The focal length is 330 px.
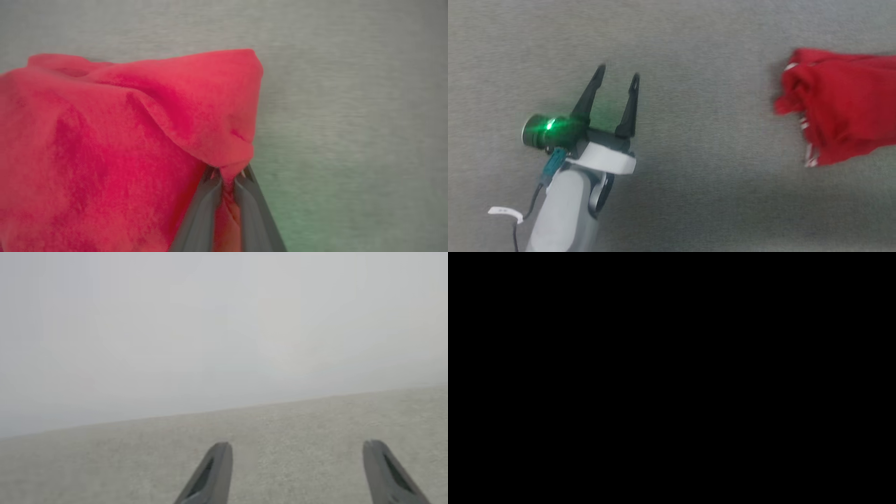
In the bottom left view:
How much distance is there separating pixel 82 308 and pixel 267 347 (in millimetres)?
237

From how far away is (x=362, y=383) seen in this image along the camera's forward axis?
0.566m

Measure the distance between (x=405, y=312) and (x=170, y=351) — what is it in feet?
1.276

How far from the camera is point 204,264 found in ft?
1.429

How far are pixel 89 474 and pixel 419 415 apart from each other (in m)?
0.282

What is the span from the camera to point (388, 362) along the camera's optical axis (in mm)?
562

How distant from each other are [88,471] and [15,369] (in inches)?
9.84

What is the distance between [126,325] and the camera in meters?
0.449

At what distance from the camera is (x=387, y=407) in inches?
12.04

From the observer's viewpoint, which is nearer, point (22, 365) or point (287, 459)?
point (287, 459)

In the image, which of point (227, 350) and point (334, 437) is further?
point (227, 350)

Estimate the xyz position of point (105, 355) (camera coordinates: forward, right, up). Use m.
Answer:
(0.459, -0.145, 0.028)

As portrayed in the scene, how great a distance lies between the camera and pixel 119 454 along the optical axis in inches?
10.69

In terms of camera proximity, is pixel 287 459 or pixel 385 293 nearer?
pixel 287 459

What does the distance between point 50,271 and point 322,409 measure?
0.329 metres

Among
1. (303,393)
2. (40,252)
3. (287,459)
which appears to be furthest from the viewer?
(303,393)

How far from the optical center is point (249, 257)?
44.1 cm

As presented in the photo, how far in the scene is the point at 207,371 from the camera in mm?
495

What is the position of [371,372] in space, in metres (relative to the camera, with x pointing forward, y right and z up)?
(0.562, 0.263, 0.011)

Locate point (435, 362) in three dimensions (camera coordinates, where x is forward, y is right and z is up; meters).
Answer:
(0.589, 0.414, 0.033)

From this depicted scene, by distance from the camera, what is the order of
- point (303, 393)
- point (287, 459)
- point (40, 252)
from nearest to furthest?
point (287, 459), point (40, 252), point (303, 393)

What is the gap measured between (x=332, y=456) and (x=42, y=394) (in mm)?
376

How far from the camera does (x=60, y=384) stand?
0.461 meters
